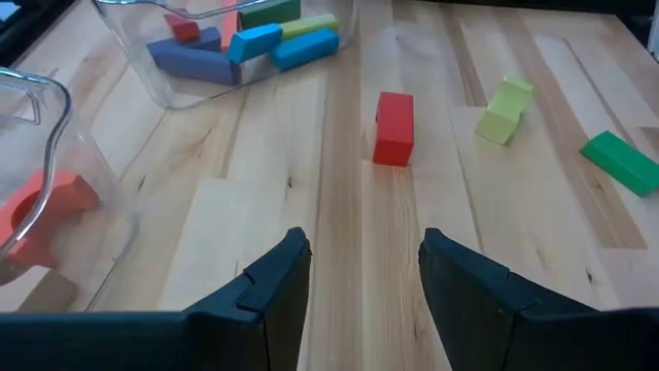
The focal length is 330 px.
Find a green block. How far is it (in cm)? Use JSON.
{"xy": [620, 162], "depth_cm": 28.5}
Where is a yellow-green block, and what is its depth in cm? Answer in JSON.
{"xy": [505, 110], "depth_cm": 30.0}
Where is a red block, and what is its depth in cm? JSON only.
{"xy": [391, 127], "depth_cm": 27.4}
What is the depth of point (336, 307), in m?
0.217
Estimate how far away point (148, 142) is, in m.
0.290
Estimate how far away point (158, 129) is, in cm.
29.9
